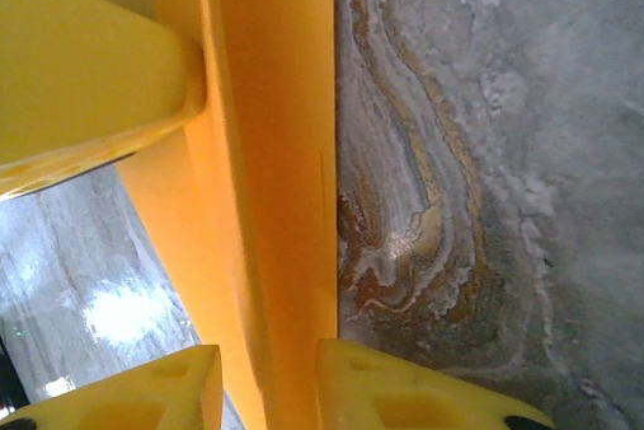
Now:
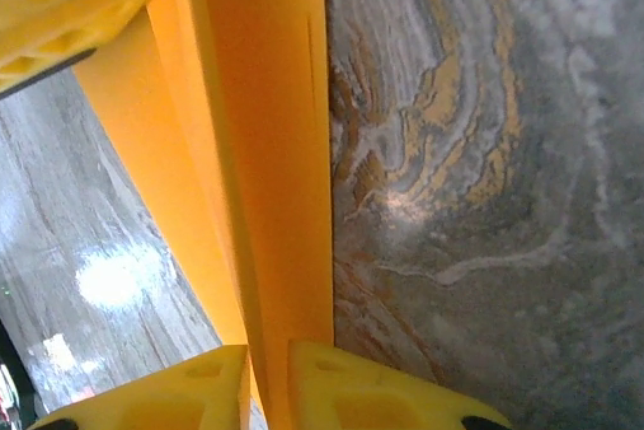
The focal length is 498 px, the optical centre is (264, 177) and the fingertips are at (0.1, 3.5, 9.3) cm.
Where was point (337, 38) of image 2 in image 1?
[344, 174]
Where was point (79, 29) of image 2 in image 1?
[128, 148]
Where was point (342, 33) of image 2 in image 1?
[348, 171]
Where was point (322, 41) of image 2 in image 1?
[332, 172]
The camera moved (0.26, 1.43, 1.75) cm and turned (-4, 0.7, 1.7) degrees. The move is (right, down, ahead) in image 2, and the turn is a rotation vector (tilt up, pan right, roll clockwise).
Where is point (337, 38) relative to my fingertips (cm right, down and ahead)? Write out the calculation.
In image 1: (344, 174)
Lens distortion: small
Corrected for the turn = (344, 174) rotated by (4, -0.7, -1.7) degrees = (337, 137)
Parallax in y = 137 - 38 = 99 px
Pixels from centre = 137 - 177 = -40 px
Depth = (focal length * move down - pixels from centre * move ahead) / parallax = (498 * 1.43 - (-40) * 1.75) / 99 = (712.14 - (-70)) / 99 = 782.14 / 99 = 7.9 cm
Right of the camera = (x - centre x) * depth / focal length = (337 - 264) * 7.9 / 498 = 1.2 cm
Down from the camera = (y - centre y) * depth / focal length = (38 - 177) * 7.9 / 498 = -2.2 cm
From the fingertips = (right, down, depth) - fingertips = (1.2, -2.2, 7.9) - (0.1, 3.5, 9.3) = (1.1, -5.7, -1.4) cm
Is that point where the fingertips would close? no
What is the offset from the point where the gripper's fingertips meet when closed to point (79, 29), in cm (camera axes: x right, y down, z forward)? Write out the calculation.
In image 1: (128, 148)
Lens distortion: small
Corrected for the turn = (128, 148) rotated by (4, -0.7, -1.7) degrees = (119, 117)
Parallax in y = 117 - 29 = 88 px
Pixels from centre = 117 - 177 = -60 px
Depth = (focal length * move down - pixels from centre * move ahead) / parallax = (498 * 1.43 - (-60) * 1.75) / 88 = (712.14 - (-105)) / 88 = 817.14 / 88 = 9.3 cm
Right of the camera = (x - centre x) * depth / focal length = (79 - 264) * 9.3 / 498 = -3.5 cm
Down from the camera = (y - centre y) * depth / focal length = (29 - 177) * 9.3 / 498 = -2.8 cm
From the fingertips = (right, down, depth) - fingertips = (-3.5, -2.8, 9.3) - (0.1, 3.5, 9.3) = (-3.6, -6.3, 0.0) cm
Is that point where the fingertips would close? no
